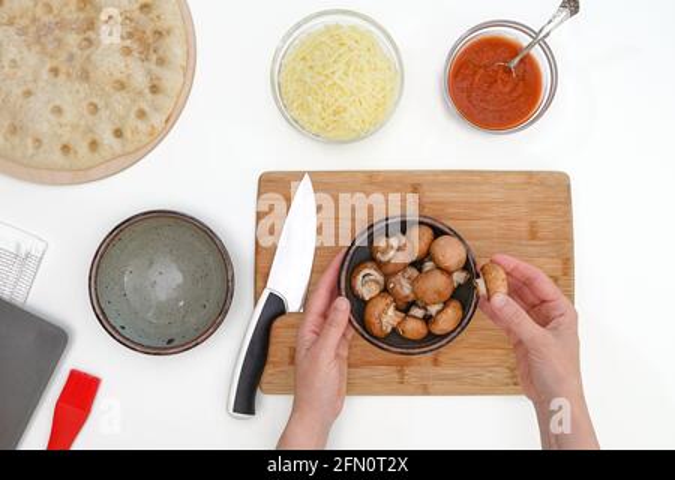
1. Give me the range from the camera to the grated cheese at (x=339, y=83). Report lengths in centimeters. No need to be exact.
about 102 cm
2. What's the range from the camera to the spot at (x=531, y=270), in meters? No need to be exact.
about 1.05 m
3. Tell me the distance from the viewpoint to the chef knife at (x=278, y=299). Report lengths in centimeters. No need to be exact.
about 106 cm
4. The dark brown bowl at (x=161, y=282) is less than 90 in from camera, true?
yes
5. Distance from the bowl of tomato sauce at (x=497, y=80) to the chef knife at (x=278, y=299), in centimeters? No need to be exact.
about 35 cm
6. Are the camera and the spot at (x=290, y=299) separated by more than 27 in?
yes
